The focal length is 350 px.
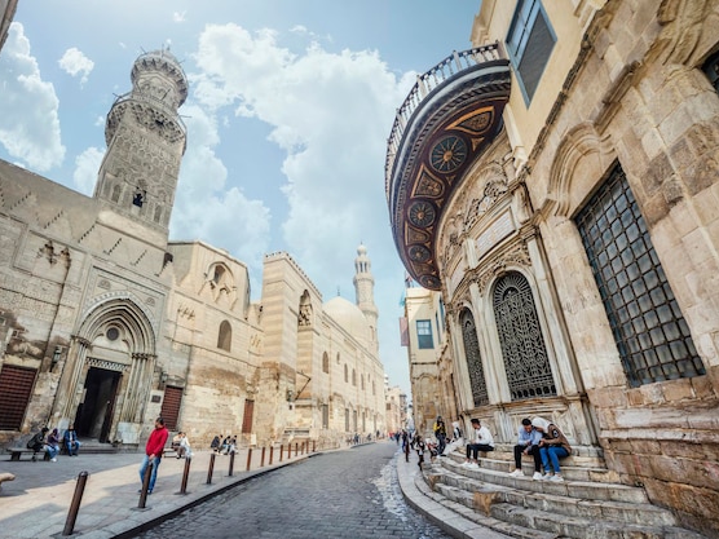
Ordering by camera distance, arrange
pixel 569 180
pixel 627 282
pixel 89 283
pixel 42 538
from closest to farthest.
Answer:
pixel 42 538 < pixel 627 282 < pixel 569 180 < pixel 89 283

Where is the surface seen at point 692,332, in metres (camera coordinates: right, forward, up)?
(2.85, 3.15, -0.54)

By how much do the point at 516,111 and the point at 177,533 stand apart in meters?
8.17

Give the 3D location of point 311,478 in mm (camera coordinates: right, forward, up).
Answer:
(-1197, 8369, -5078)

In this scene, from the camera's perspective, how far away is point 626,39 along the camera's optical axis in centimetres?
377

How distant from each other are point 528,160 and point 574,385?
3.59m

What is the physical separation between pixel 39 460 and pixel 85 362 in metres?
4.02

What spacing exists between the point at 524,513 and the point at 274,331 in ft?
57.9

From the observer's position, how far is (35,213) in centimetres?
1109

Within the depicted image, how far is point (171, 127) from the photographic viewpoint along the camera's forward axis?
63.5 ft

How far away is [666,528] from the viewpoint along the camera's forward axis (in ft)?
10.4

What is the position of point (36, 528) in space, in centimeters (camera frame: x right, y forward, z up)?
(-350, 358, -280)

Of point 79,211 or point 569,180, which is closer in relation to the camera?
point 569,180

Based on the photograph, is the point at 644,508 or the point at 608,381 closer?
the point at 644,508

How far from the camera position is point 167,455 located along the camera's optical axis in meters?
11.9

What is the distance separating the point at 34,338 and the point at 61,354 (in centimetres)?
90

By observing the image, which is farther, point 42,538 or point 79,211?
point 79,211

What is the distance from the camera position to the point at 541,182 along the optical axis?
567cm

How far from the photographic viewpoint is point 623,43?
380 cm

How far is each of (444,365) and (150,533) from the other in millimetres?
13923

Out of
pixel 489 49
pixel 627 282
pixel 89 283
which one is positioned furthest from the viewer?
pixel 89 283

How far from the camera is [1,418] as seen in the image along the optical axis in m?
9.37

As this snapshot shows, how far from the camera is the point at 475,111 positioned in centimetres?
694
